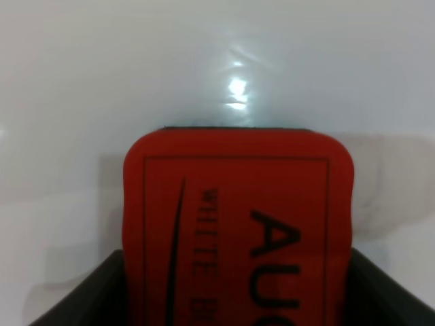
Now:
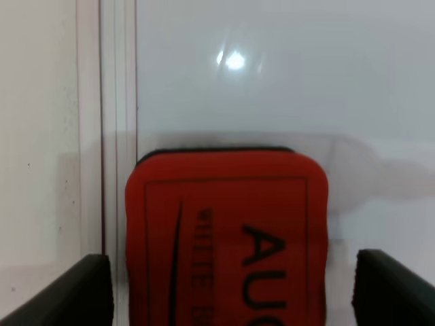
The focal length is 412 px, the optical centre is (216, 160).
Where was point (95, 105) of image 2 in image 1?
out of view
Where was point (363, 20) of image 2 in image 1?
out of view
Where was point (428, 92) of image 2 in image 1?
out of view
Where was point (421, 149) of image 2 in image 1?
out of view
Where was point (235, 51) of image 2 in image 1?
out of view
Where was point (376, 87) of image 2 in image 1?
out of view
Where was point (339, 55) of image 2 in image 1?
out of view
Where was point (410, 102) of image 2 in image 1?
out of view
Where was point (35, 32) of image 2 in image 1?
out of view
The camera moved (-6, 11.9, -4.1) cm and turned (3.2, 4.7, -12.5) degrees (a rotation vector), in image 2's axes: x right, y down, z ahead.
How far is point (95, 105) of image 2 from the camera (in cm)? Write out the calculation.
In image 1: out of view, so can't triangulate
Depth ≈ 11.9 cm
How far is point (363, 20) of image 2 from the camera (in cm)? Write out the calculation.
In image 1: out of view, so can't triangulate
Depth ≈ 12.3 cm
